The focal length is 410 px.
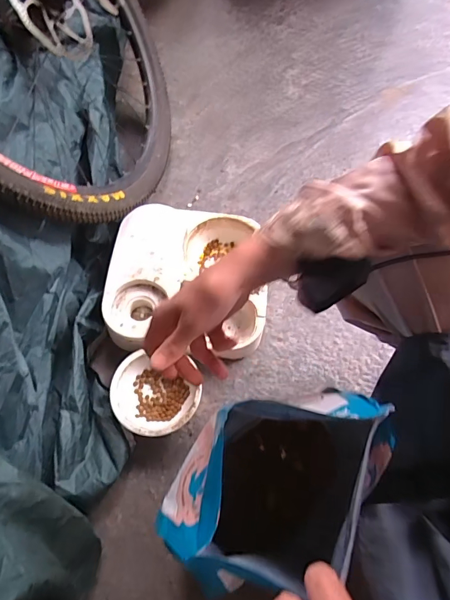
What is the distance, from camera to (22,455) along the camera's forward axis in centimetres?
53.7

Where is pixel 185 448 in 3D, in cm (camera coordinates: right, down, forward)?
(-6.1, 22.6, 62.9)

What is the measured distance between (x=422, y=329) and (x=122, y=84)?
88.1 cm

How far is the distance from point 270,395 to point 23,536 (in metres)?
0.381

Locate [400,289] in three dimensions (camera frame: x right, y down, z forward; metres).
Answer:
(0.186, -0.011, 0.438)

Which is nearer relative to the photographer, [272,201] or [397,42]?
[272,201]

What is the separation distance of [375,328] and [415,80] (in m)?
0.890

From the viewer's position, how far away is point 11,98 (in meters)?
0.587

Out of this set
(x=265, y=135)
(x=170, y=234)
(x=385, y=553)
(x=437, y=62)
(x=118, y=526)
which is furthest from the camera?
(x=437, y=62)

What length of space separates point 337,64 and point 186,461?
109.2cm

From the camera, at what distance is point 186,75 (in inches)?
40.11

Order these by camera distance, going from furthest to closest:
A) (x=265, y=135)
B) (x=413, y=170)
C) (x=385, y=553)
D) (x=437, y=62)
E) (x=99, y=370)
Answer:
(x=437, y=62), (x=265, y=135), (x=99, y=370), (x=385, y=553), (x=413, y=170)

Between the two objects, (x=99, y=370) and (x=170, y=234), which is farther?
(x=170, y=234)

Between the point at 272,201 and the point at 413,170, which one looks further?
the point at 272,201

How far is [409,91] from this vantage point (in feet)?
3.410

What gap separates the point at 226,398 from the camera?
658 mm

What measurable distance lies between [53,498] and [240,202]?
0.610m

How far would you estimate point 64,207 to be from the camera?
59.9 centimetres

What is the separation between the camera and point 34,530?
47.1 cm

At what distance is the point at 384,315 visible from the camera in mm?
447

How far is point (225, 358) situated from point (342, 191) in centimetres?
39.4

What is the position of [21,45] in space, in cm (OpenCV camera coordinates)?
(-32.9, -41.1, 66.7)

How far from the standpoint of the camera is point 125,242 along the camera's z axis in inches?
27.80
